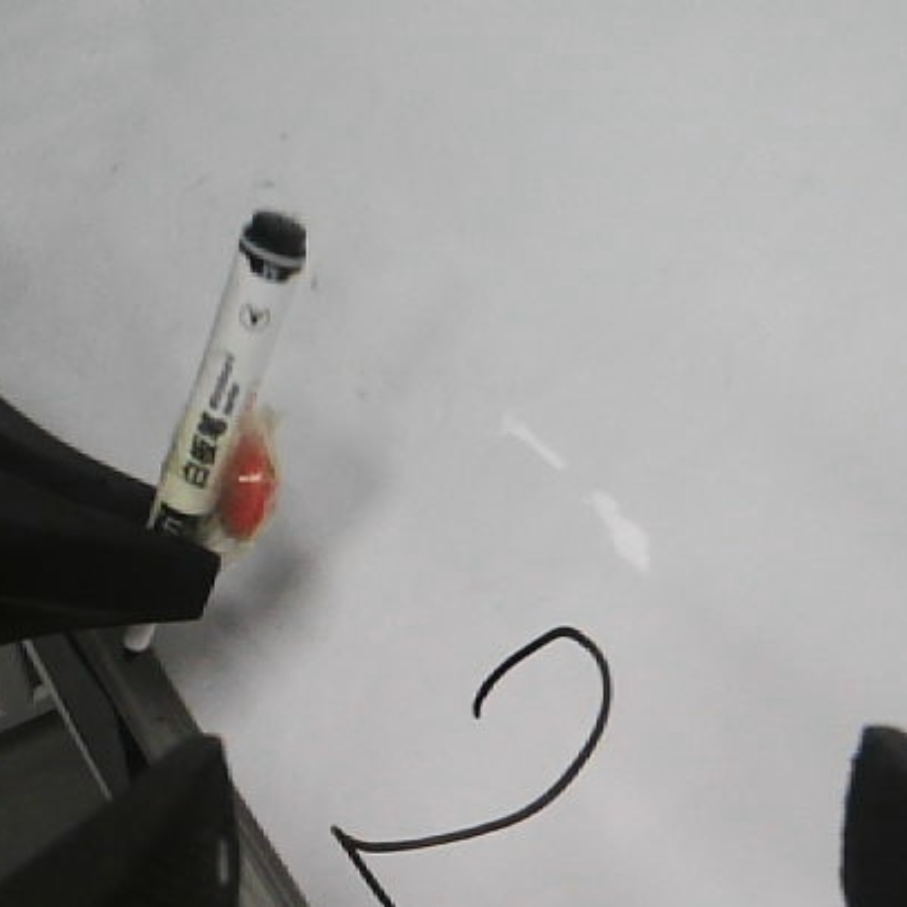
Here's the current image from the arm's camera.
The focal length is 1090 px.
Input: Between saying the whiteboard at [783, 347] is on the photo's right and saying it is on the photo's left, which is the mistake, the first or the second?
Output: the second
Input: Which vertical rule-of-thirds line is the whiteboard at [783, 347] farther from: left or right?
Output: left
